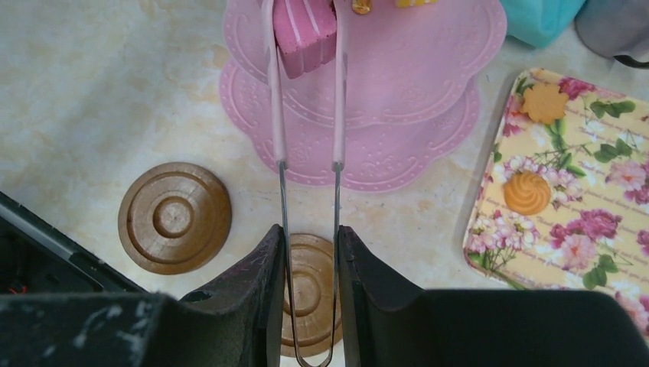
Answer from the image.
[INFO] straight-line distance the surface at (375,249) to the surface at (592,183) (millimeters): 218
[INFO] the surface at (65,291) depth estimate (millimeters): 311
[INFO] 3D dist the surface at (33,254) to the surface at (68,191) (millimeters): 68
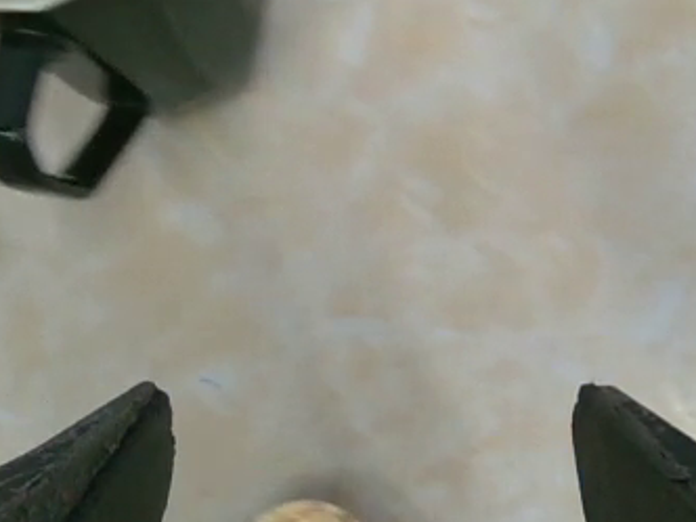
[INFO] straight-line distance the surface at (242,118) to the surface at (510,7) (millimeters): 101
[INFO] the surface at (510,7) depth estimate (millimeters): 313
[INFO] 3D dist the surface at (91,338) to the surface at (353,399) (millimeters): 94
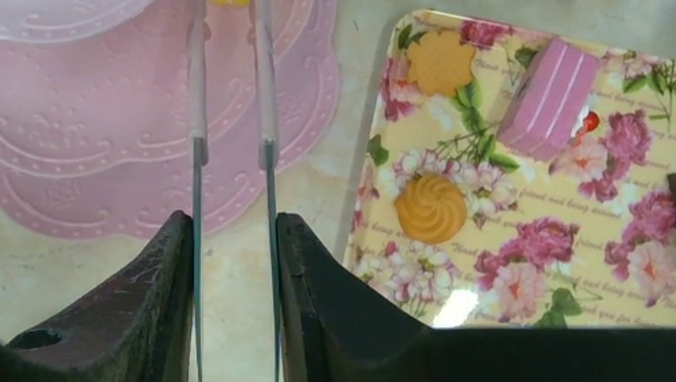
[INFO] straight-line distance the surface at (417,4) to the surface at (310,325) (millimeters): 344
[INFO] the surface at (594,291) depth estimate (millimeters): 376
[INFO] 3D dist the surface at (320,145) to the surface at (17,45) (millimeters): 187
